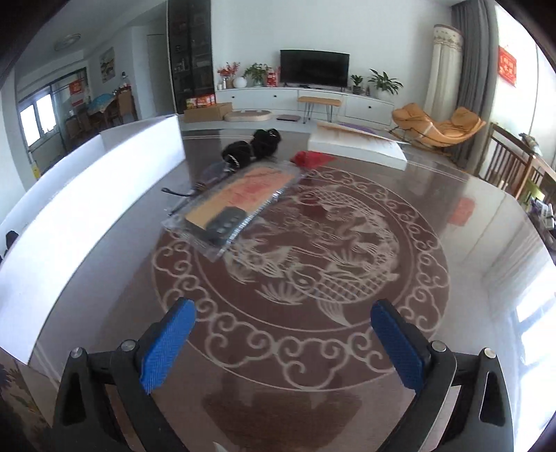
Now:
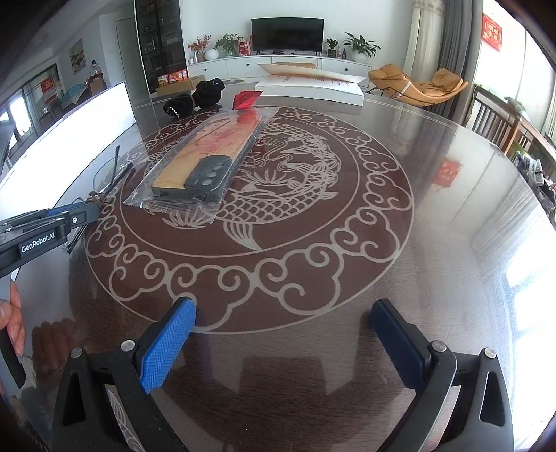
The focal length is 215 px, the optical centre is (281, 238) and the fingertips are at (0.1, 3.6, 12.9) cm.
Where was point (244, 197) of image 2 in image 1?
[330, 277]
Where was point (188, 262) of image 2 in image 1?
[292, 335]
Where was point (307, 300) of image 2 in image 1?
[384, 362]
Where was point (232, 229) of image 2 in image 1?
[325, 308]
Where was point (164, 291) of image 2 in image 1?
[273, 359]
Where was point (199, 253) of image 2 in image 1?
[300, 328]
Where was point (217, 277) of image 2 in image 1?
[319, 348]
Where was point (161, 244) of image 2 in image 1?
[260, 317]
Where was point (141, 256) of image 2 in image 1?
[241, 326]
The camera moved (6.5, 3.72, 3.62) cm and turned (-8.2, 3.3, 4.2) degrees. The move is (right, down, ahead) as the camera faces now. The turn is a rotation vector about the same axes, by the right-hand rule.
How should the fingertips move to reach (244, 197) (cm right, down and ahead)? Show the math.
Same point in image 1: (330, 277)
Lens distortion: small
With the camera's turn undone = (330, 277) rotated by (8.2, -3.3, -4.2) degrees = (318, 242)
Parallax in x = 318 - 244 = 74 px
Pixels from centre = 318 - 281 = 37 px
Depth = (focal length · move right - pixels from centre · move ahead) / parallax = (215 · 6.5 - 37 · 3.62) / 74 = (1397.5 - 133.94) / 74 = 1263.56 / 74 = 17.1 cm
Right of the camera = (x - centre x) · depth / focal length = (244 - 281) · 17.1 / 215 = -2.9 cm
Down from the camera = (y - centre y) · depth / focal length = (197 - 238) · 17.1 / 215 = -3.3 cm
From the fingertips = (right, down, depth) - fingertips = (-2.9, -3.3, 17.1) - (0.1, 3.6, 12.9) = (-3.0, -6.9, 4.2) cm
Between the fingers? no
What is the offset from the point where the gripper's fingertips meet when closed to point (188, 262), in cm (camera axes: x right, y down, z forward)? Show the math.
Same point in image 1: (292, 335)
Lens distortion: too large to triangulate
Estimated depth ≈ 13.1 cm
Right of the camera ≈ -6.1 cm
Down from the camera ≈ 1.6 cm
From the fingertips = (right, down, depth) - fingertips = (-6.1, 1.6, 13.1) - (0.1, 3.6, 12.9) = (-6.2, -2.0, 0.2) cm
Between the fingers? no
